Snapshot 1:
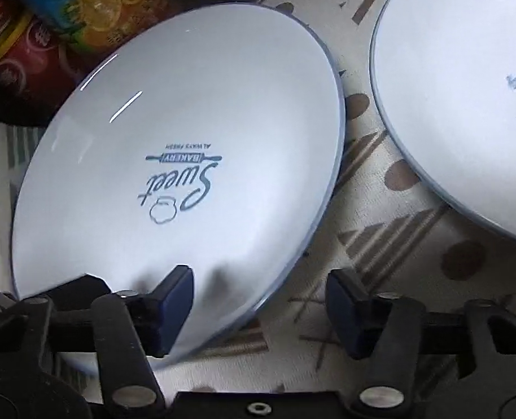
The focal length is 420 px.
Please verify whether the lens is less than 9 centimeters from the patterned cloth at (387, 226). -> No.
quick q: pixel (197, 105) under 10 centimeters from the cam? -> No.
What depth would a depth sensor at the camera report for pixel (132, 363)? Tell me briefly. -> 6.8 centimeters, roughly.
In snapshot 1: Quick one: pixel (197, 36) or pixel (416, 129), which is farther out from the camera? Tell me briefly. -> Pixel (197, 36) is more distant.
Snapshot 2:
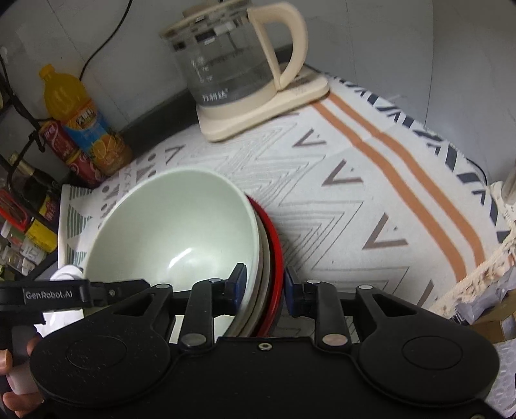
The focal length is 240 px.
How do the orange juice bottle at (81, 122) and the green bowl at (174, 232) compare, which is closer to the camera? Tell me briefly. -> Closer: the green bowl
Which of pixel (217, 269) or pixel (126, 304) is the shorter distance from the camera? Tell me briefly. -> The closer one is pixel (126, 304).
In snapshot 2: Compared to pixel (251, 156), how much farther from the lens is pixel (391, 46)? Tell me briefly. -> Just about 19.2 centimeters.
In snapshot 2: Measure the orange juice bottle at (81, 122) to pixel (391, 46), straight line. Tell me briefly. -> My estimate is 80.3 centimeters.
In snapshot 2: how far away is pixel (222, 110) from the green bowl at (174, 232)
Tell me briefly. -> It's about 22.4 centimeters.
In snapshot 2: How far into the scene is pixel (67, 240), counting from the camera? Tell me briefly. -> It's about 32.6 centimeters away.
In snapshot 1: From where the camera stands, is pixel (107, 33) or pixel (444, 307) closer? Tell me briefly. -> The closer one is pixel (444, 307).
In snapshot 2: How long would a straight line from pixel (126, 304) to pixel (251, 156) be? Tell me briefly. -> My estimate is 27.3 centimeters.
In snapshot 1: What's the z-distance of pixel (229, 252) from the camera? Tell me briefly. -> I'd say 19.0 centimeters.
